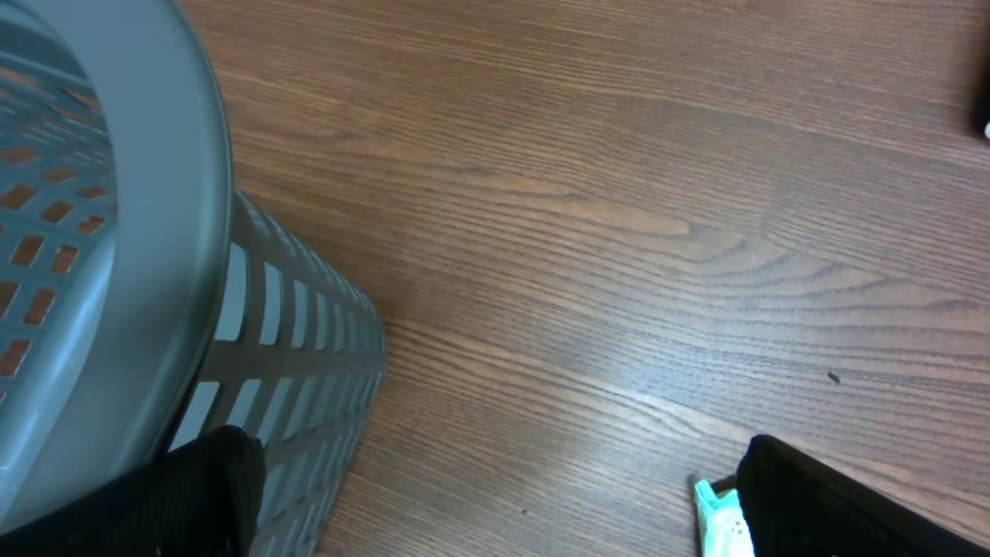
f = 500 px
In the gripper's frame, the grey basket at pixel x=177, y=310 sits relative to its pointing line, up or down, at 33 mm up.
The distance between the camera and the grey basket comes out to 80 mm.
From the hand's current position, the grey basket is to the left.
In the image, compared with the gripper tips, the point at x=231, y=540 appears lower.
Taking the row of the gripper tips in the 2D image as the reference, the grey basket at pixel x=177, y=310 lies above it.
